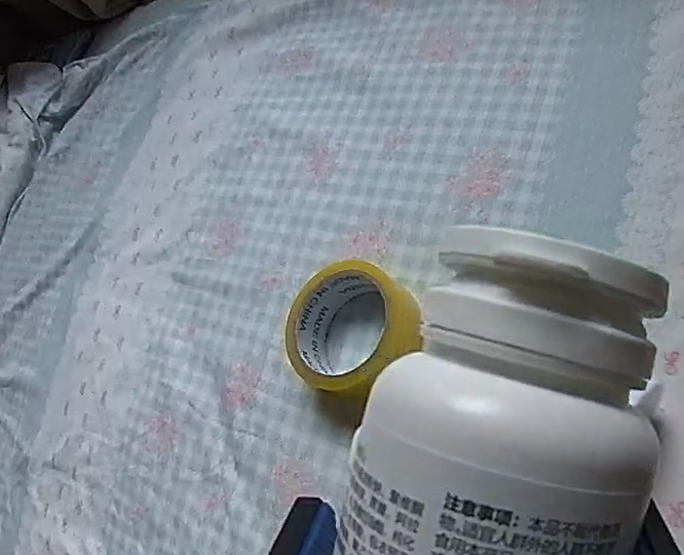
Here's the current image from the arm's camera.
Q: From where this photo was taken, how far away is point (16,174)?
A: 88.2 cm
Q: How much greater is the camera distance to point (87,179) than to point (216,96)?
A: 10.8 cm
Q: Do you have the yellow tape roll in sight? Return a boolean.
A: true
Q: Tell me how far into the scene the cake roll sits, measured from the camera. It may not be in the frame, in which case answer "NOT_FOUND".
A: NOT_FOUND
